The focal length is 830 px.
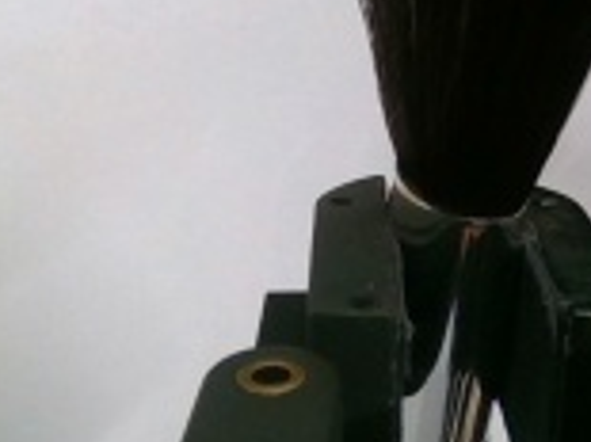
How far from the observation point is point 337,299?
0.268ft

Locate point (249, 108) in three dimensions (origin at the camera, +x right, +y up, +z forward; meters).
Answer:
(-0.019, 0.050, 0.372)

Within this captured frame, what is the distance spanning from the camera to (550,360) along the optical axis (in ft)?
0.26

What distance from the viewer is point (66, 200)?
312mm

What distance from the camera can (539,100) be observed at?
8.4 cm

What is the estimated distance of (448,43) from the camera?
0.08m

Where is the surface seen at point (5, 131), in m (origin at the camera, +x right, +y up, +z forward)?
(-0.108, 0.034, 0.320)

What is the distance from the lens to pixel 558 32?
0.262 ft

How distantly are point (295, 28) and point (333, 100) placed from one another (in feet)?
0.15

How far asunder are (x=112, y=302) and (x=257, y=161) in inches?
3.74

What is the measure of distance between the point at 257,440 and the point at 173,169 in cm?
27.7

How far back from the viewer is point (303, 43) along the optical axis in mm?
408

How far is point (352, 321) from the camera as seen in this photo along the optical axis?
0.08 m

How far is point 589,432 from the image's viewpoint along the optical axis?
78mm

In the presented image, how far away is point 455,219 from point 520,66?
19mm

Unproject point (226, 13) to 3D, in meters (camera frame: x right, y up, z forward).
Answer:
(-0.032, 0.099, 0.401)
